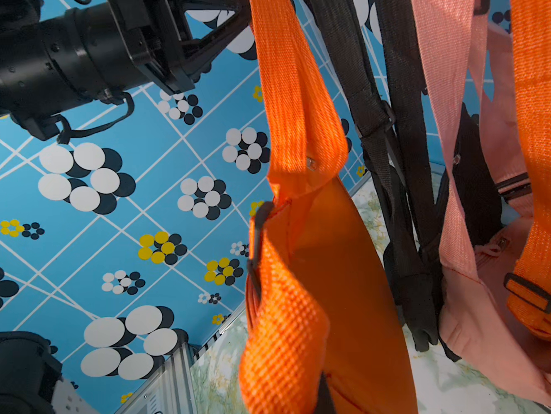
Query: Which one's nearer, the spot at (55, 207) or the spot at (466, 348)? Return JSON.
Result: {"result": "spot at (466, 348)"}
Query: Tell me if the spot at (153, 397) is beyond 100 centimeters from the camera. Return JSON.
Result: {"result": false}
Query: If I drew a straight line from the spot at (466, 348) to the spot at (55, 207), how long would it be, in cm? Return JSON.
Result: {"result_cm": 66.9}
Query: What's the length of the vector from the spot at (233, 124) to the spot at (161, 299), in cm? Return JSON.
Result: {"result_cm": 42.9}
Query: Camera distance of the spot at (233, 124), in cm? Return JSON.
Result: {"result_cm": 62.3}
Query: which of the spot at (154, 368) and the spot at (35, 307) does the camera see from farther away
Return JSON.
Result: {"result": "spot at (154, 368)"}
Query: depth from camera for the spot at (161, 299)
Answer in cm. Return JSON.
Result: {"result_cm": 68.2}
